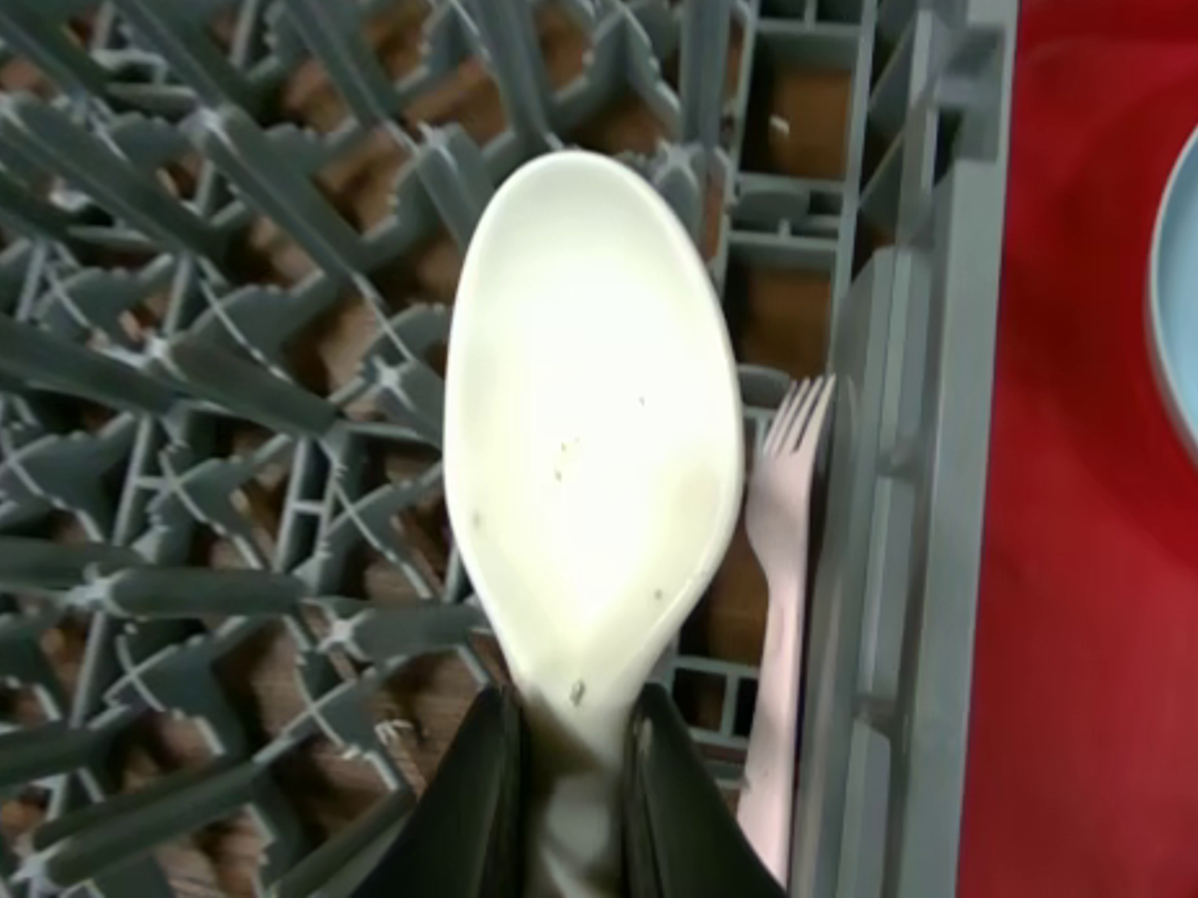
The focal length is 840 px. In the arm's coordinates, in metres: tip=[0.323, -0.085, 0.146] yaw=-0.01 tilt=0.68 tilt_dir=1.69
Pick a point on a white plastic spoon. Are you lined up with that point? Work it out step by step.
White plastic spoon: at (573, 609)
Where the gripper would land if lowered straight down: (575, 731)
Gap right in the picture ≈ 0.000 m
Gap up in the picture ≈ 0.014 m
Picture right, in the arm's axes = (cos(yaw), sin(yaw)) = (cos(-0.01), sin(-0.01)) = (1.000, -0.010)
Picture up, in the arm's axes = (-sin(yaw), cos(yaw)) = (0.010, 1.000)
Move = gap right · picture right + gap up · picture up = 0.000 · (1.000, -0.010) + 0.014 · (0.010, 1.000) = (0.000, 0.014) m
Target = tip + move = (0.323, -0.085) + (0.000, 0.014) = (0.323, -0.071) m
Length of the move = √(0.000² + 0.014²) = 0.014 m
Lined up (within 0.02 m)? 0.014 < 0.02, so yes
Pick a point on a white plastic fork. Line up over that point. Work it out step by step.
White plastic fork: at (780, 480)
Where the gripper would land if lowered straight down: (575, 731)
Gap right in the picture ≈ 0.039 m
Gap up in the picture ≈ 0.048 m
Picture right, in the arm's axes = (cos(yaw), sin(yaw)) = (cos(-0.01), sin(-0.01)) = (1.000, -0.010)
Picture up, in the arm's axes = (-sin(yaw), cos(yaw)) = (0.010, 1.000)
Move = gap right · picture right + gap up · picture up = 0.039 · (1.000, -0.010) + 0.048 · (0.010, 1.000) = (0.039, 0.048) m
Target = tip + move = (0.323, -0.085) + (0.039, 0.048) = (0.362, -0.037) m
Length of the move = √(0.039² + 0.048²) = 0.062 m
Lined up already (within 0.02 m)? 0.062 ≥ 0.02, so no
